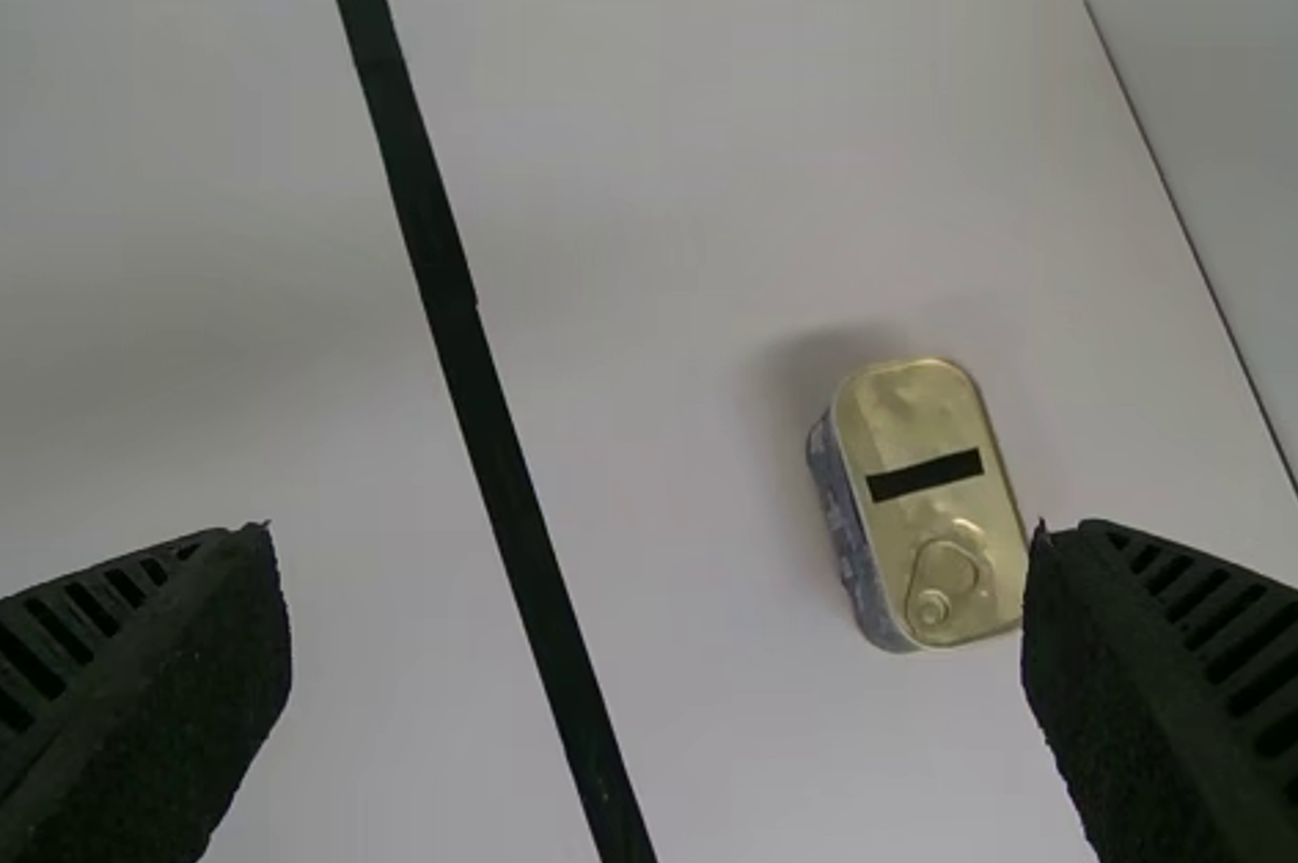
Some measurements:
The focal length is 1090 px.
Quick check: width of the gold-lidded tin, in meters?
0.067
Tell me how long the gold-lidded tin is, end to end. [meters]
0.099
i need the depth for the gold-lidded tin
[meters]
0.370
